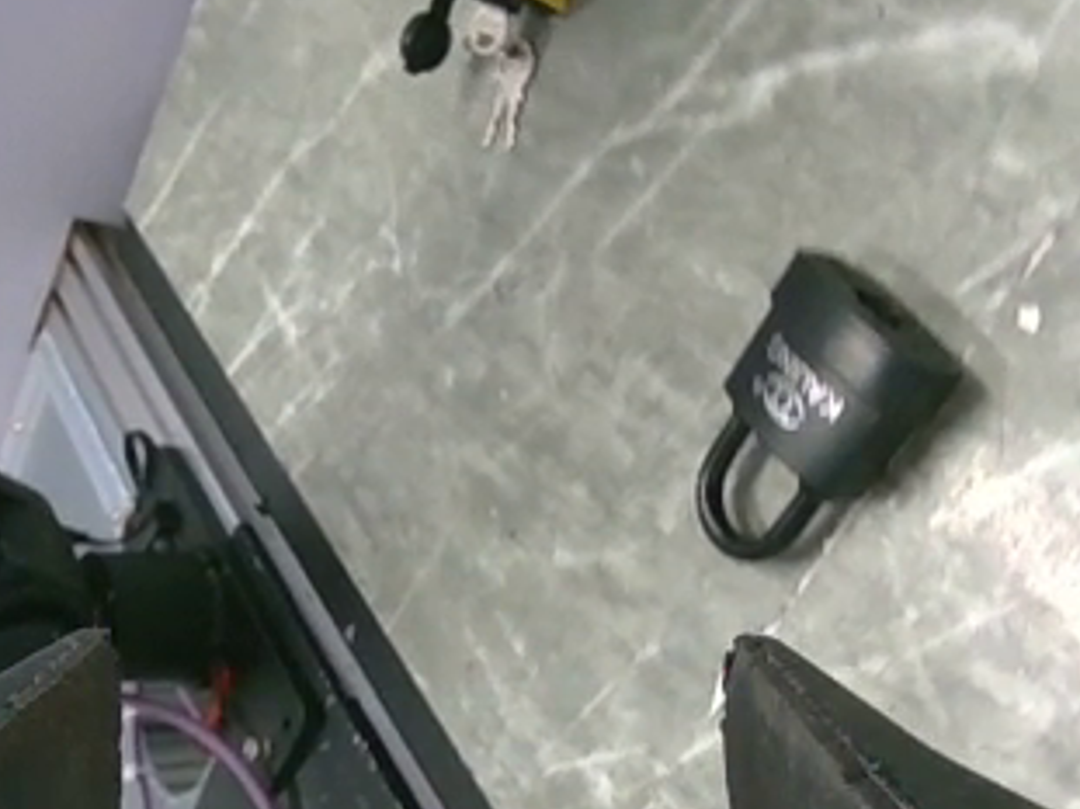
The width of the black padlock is 5.3 centimetres.
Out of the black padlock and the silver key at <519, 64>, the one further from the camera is the silver key.
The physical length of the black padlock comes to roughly 8.7 centimetres.
